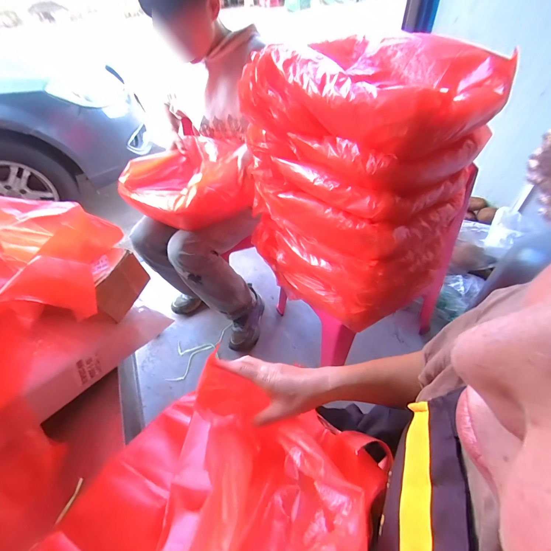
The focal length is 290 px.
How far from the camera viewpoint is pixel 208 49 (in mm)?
793

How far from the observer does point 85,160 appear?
1.62 metres

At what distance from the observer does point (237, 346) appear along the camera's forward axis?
1009 millimetres

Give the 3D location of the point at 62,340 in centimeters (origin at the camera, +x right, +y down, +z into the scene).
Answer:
(-33.2, 10.2, 44.3)

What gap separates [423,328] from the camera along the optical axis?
1.09 meters

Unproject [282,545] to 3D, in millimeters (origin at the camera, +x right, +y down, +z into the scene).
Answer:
(7, 272, 287)

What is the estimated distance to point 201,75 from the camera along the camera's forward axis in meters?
0.82

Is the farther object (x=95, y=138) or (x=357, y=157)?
(x=95, y=138)

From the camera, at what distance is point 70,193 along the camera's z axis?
168.0 centimetres

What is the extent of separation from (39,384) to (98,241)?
22.5 centimetres

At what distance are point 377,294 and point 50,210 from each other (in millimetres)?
600

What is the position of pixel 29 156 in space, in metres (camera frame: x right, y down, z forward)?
(-1.262, -0.611, 1.464)

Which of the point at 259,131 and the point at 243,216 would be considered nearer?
the point at 259,131

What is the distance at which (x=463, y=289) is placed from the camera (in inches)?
39.93

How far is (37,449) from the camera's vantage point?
1.227 ft

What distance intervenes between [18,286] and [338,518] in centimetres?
44.3

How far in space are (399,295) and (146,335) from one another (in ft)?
1.80

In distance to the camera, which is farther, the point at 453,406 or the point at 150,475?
the point at 150,475

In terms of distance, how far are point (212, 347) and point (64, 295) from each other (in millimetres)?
728

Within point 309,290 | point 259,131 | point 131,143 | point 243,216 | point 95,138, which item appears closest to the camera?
point 259,131

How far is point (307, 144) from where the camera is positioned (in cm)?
53.2

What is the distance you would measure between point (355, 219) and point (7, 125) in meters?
1.73

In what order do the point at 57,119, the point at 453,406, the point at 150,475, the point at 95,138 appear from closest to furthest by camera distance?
the point at 453,406
the point at 150,475
the point at 57,119
the point at 95,138
